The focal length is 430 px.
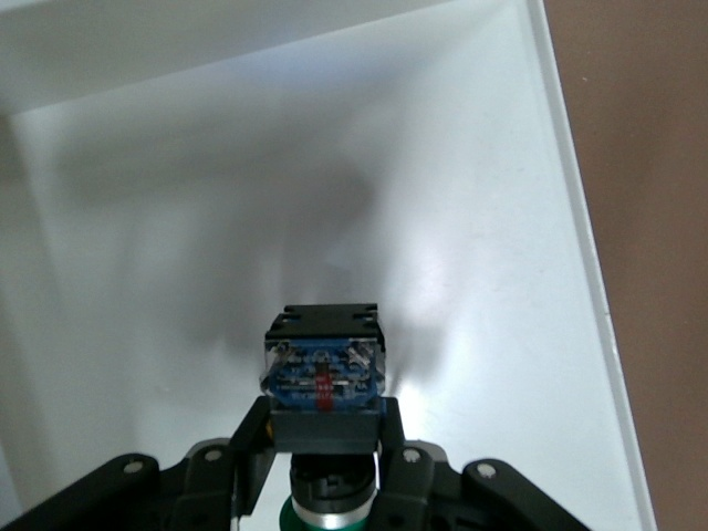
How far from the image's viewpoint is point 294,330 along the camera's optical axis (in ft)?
0.457

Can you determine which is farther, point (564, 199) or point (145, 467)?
point (564, 199)

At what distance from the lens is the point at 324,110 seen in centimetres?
18.7

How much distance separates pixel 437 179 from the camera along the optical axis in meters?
0.192

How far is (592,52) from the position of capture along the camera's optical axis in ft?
0.772

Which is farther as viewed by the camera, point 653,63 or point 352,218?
point 653,63

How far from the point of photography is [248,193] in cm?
18.8

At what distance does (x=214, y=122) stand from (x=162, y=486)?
0.469 ft

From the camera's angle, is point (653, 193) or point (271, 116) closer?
point (271, 116)

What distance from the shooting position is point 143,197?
188 mm

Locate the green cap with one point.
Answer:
(288, 520)

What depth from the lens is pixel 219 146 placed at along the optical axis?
187mm

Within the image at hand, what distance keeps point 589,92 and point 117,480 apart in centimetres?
27.4

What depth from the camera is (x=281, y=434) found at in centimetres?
13.1

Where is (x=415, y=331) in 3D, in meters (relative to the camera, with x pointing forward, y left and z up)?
(0.197, -0.027, -0.029)

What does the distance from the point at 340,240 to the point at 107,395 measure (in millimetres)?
126

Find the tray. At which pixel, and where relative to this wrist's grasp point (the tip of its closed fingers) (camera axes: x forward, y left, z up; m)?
(465, 245), offset (0.031, -0.060, 0.070)

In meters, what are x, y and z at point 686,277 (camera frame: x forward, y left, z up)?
(0.243, -0.189, -0.006)

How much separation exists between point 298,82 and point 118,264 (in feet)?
0.371

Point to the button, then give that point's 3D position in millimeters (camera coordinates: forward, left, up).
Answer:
[323, 371], at (132, 10, -32)
